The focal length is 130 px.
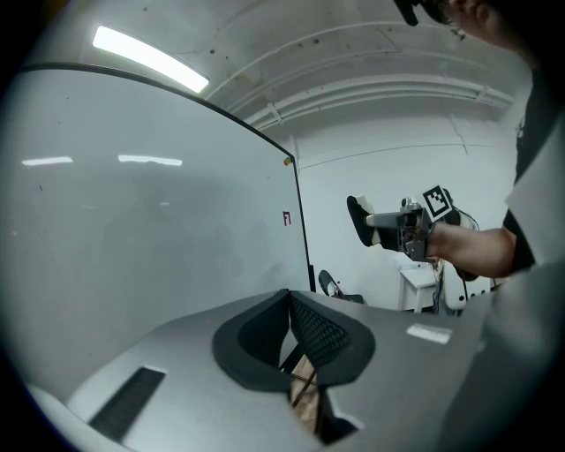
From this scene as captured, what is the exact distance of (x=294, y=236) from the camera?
571 millimetres

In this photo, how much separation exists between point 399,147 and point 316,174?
3.987ft

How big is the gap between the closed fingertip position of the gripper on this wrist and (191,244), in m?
0.227

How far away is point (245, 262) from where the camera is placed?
0.342 metres

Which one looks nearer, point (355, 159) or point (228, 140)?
point (228, 140)

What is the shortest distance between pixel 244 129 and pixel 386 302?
213.0 cm

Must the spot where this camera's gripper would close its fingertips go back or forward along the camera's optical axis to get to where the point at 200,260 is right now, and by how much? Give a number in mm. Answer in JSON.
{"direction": "forward", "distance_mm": 133}

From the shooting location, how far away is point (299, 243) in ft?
1.989

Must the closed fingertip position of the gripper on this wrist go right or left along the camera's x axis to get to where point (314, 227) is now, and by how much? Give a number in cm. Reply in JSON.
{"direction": "right", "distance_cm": 39.8}

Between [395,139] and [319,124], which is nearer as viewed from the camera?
[395,139]

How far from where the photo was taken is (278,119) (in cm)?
150.6

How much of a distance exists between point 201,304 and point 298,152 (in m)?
2.118

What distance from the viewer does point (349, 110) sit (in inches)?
61.14

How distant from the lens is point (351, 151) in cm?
156.2

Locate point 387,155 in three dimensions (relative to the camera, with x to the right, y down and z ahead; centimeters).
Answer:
(133.6, -90.1, 136.8)

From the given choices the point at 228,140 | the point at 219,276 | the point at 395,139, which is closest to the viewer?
the point at 219,276

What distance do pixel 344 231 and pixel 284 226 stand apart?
131.8 centimetres

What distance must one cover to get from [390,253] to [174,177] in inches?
75.91

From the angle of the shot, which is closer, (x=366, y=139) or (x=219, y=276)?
(x=219, y=276)

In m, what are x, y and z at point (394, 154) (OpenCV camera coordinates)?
(1.430, -0.925, 1.325)

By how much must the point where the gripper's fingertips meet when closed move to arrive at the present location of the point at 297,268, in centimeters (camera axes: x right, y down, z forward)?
(5.1, 14.0, 45.5)

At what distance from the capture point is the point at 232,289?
0.293 metres

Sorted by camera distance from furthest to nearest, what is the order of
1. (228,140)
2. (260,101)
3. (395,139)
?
(260,101) > (395,139) > (228,140)

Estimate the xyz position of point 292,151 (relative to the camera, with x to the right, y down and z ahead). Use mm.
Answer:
(128, -1143, 1914)

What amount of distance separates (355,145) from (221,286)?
82.48 inches

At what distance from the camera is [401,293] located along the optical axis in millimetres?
1203

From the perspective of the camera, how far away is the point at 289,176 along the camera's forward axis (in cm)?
59.9
